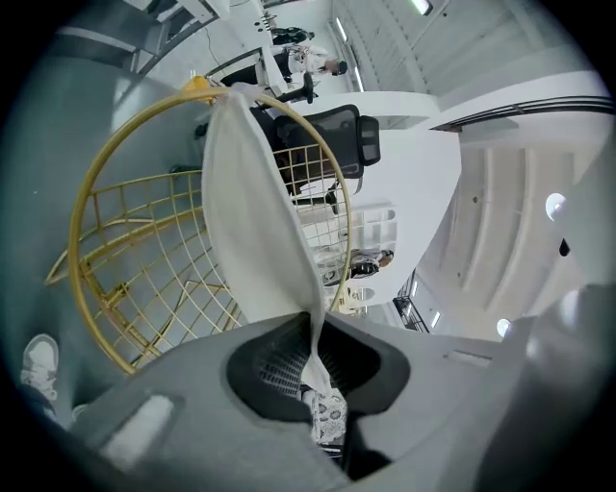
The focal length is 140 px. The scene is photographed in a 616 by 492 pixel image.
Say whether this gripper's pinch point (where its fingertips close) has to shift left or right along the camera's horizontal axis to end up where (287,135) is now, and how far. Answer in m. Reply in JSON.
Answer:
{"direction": "left", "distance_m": 0.143}

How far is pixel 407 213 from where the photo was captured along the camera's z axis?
2.460 metres

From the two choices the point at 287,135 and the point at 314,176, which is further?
the point at 314,176

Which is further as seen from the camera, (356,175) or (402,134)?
(402,134)

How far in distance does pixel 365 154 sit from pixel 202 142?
106.9 cm

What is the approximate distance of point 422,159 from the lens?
6.632ft

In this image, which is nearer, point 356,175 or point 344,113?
point 344,113

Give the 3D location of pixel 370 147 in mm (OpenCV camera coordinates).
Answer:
(420, -673, 861)

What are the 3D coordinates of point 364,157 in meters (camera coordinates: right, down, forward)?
(0.384, -0.613, 0.899)

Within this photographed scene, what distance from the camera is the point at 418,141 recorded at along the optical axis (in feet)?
6.240

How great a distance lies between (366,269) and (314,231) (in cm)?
94.4

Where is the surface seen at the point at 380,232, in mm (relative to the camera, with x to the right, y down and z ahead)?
(1306, -219, 2516)

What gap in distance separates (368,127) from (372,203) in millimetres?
1834

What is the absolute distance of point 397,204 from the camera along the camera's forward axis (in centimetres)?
240.3

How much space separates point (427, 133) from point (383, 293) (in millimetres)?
3639

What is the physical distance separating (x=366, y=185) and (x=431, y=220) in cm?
162.6

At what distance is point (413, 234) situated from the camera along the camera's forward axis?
263.3 centimetres

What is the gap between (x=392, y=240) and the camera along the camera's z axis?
256.2cm

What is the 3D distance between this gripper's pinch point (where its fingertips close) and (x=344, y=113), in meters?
1.103

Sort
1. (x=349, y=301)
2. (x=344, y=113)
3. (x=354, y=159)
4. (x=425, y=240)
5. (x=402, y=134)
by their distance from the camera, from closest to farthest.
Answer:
(x=344, y=113)
(x=354, y=159)
(x=402, y=134)
(x=425, y=240)
(x=349, y=301)

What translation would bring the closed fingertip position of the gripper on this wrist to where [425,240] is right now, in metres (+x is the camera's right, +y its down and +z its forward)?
(2.517, -0.124, 2.563)

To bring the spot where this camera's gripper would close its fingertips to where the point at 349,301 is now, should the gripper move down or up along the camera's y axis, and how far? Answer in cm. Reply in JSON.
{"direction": "down", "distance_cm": 134.0}

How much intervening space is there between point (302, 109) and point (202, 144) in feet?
3.719

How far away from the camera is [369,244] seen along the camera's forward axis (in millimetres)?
2660

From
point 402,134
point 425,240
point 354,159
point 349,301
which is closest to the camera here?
point 354,159

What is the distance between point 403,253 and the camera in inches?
111.14

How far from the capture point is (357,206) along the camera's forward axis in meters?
2.499
